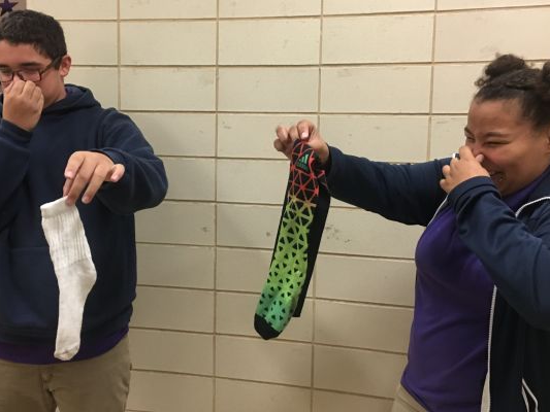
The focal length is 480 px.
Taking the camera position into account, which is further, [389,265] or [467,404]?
[389,265]

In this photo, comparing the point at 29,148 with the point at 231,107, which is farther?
the point at 231,107

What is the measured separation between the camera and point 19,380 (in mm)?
1168

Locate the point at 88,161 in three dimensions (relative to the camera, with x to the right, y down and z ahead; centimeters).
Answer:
(-36, -9, 93)

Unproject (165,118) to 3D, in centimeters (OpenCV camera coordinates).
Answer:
(-37, -29, 162)

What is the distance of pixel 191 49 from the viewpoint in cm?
157

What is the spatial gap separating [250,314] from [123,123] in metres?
0.77

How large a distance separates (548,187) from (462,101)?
0.61 m

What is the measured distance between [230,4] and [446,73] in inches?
27.5

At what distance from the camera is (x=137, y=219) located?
167 cm

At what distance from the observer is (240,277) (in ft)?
5.35

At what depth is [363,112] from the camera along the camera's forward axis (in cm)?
149

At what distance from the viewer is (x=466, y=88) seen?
142 centimetres

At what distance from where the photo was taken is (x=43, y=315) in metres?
1.11

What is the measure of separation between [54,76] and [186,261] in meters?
0.73

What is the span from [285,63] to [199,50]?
0.29 meters

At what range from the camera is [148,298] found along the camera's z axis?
1707 mm

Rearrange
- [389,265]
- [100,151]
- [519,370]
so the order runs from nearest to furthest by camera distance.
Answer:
[519,370] < [100,151] < [389,265]

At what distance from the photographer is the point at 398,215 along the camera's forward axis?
1.18 m

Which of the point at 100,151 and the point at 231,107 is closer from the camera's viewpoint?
the point at 100,151

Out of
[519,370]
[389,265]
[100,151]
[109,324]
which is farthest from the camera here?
[389,265]

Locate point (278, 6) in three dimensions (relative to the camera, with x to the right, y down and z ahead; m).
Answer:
(0.01, -0.62, 1.50)

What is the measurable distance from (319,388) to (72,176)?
3.66 feet
